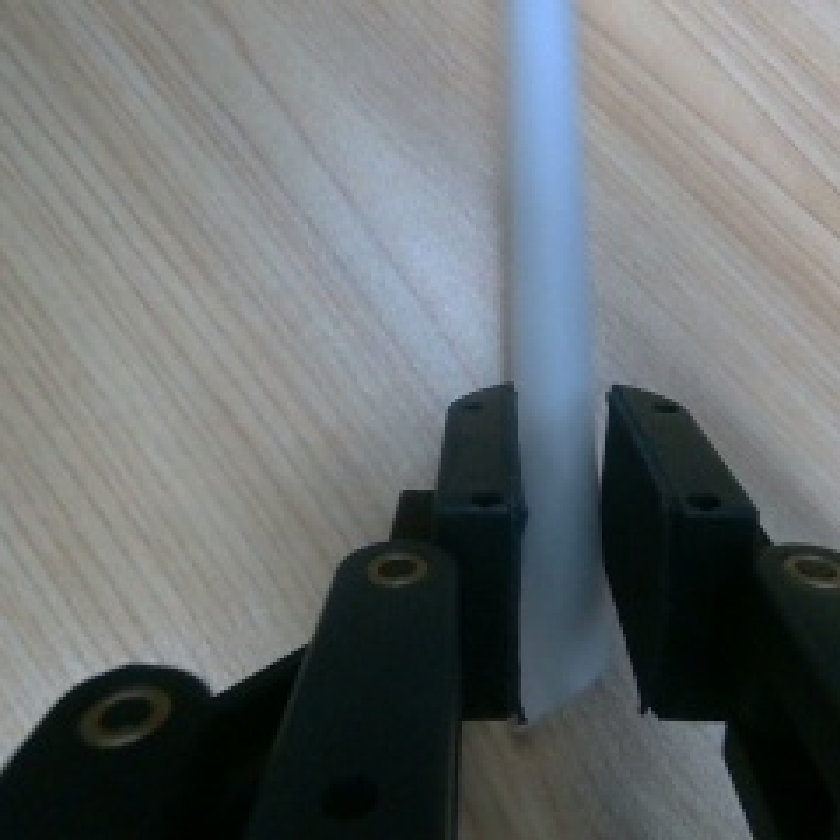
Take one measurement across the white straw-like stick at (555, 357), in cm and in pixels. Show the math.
Real span: about 1.0 cm
Opposite edges: (512, 359), (589, 356)
Span in pixels = sqrt((589 - 512)^2 + (359 - 356)^2) = 77 px
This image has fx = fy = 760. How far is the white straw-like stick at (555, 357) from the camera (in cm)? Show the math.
Depth = focal length * real span / span in pixels = 760 * 1.0 / 77 = 9.9 cm
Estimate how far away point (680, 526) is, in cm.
7.3
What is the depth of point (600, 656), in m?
0.090
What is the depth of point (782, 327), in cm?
12.7
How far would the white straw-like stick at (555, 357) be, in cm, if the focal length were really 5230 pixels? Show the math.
Depth = focal length * real span / span in pixels = 5230 * 1.0 / 77 = 67.9 cm
